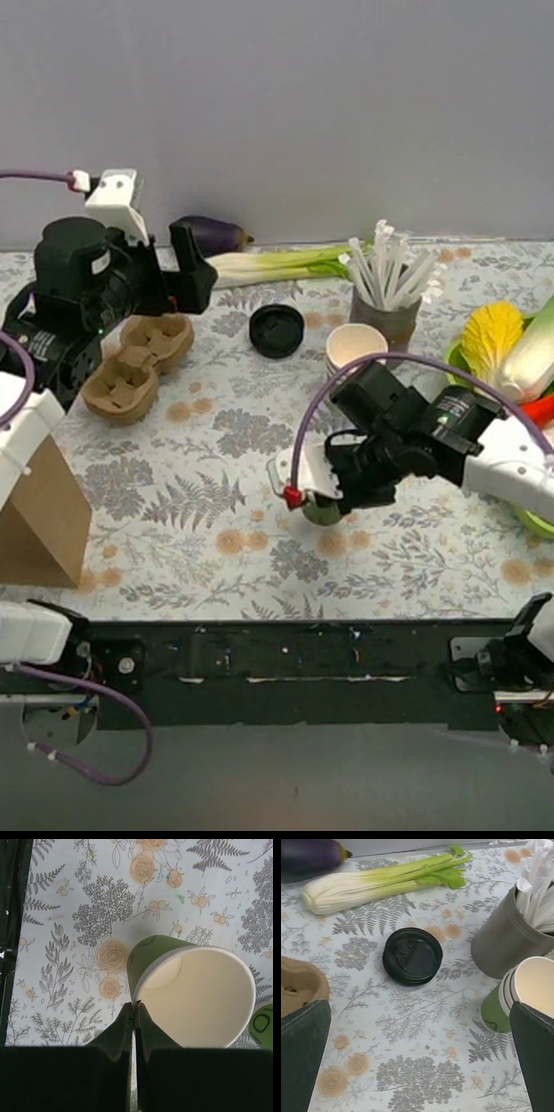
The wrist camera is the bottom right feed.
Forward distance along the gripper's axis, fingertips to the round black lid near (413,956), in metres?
Roughly 0.255 metres.
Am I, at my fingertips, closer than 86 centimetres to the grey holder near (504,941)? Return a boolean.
True
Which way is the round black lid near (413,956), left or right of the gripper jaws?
Left.
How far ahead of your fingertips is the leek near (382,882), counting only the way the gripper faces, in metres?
Roughly 0.379 metres.
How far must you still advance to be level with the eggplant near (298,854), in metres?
Roughly 0.363 metres.
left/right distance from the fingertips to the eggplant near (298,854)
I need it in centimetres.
Left: 19.4 centimetres.
